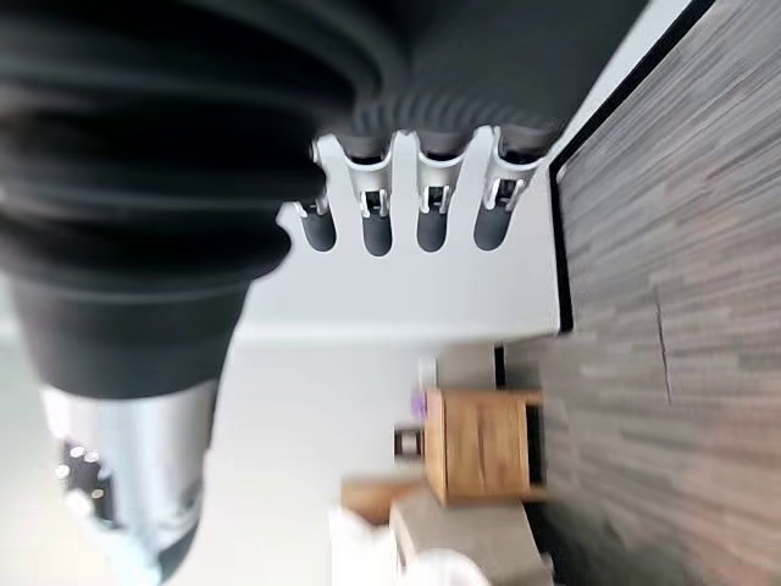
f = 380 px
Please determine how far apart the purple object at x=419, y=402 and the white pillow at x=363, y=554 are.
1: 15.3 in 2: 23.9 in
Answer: 2
